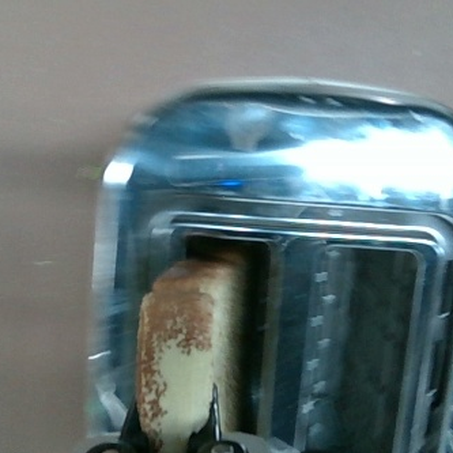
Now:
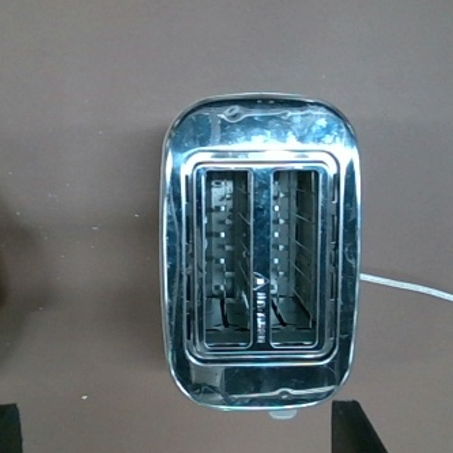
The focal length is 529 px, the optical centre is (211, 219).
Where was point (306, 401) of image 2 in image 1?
out of view
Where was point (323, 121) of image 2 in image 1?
[436, 152]
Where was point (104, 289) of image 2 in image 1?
[51, 351]
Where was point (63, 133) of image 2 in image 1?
out of view
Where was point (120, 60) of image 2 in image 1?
[90, 7]
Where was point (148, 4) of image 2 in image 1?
out of view
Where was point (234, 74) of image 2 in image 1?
[270, 39]
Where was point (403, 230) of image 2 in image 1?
out of view
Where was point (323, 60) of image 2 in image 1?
[416, 25]
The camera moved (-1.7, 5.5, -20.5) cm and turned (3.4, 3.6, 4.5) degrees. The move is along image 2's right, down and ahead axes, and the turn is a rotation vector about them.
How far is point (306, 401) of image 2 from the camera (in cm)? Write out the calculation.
Match in image 1: out of view, so can't triangulate
Depth by eye ≈ 42.4 cm
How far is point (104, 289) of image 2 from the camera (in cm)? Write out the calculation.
Match in image 1: (51, 351)
Lens distortion: small
Without the rotation = (51, 351) rotated by (-3.4, -3.6, -4.5) degrees = (23, 402)
Shift in y = 402 - 289 = 113 px
Pixels from centre = 402 - 219 = 183 px
Depth = (focal length · move down - pixels from centre · move ahead) / shift = (529 · 5.5 - 183 · (-20.5)) / 113 = (2909.5 - (-3751.5)) / 113 = 6661 / 113 = 58.9 cm
